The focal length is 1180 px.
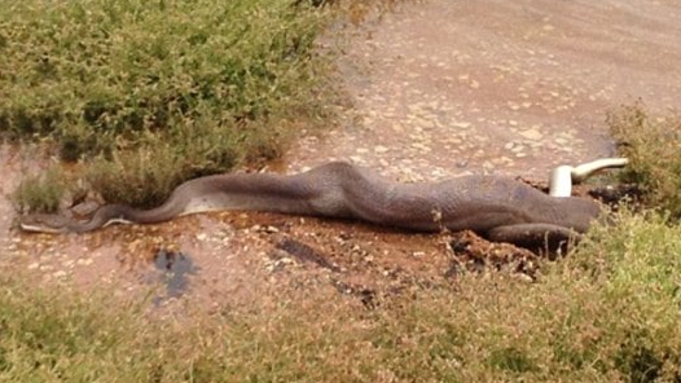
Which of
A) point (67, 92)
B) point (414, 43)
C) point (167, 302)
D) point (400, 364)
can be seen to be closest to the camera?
point (400, 364)

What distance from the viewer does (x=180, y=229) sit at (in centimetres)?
633

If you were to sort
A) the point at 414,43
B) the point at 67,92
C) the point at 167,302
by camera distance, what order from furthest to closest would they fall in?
the point at 414,43, the point at 67,92, the point at 167,302

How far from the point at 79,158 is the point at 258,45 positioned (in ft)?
4.24

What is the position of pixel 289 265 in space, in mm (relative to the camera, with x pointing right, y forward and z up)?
(-262, 6045, -381)

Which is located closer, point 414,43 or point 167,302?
point 167,302

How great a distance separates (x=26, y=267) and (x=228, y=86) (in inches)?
70.4

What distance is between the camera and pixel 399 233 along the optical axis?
21.0 feet

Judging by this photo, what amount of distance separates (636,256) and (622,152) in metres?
1.82

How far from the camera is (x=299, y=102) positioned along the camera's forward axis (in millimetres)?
7321

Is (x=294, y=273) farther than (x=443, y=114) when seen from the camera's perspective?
No

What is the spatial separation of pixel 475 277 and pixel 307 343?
1.01 metres

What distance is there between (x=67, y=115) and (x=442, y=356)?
3042mm

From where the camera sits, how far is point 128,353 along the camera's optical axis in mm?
4846

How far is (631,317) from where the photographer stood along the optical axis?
192 inches

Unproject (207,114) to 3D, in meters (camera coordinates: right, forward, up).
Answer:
(-0.77, 6.87, 0.45)

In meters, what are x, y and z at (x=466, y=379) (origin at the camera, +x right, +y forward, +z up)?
(0.49, 4.60, -0.74)

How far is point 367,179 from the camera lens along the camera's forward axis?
6358mm

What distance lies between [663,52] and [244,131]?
10.9 feet

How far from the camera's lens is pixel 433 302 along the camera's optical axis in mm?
5156

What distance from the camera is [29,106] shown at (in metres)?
6.82

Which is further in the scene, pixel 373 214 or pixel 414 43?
pixel 414 43

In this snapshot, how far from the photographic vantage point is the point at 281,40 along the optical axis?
7.56 meters
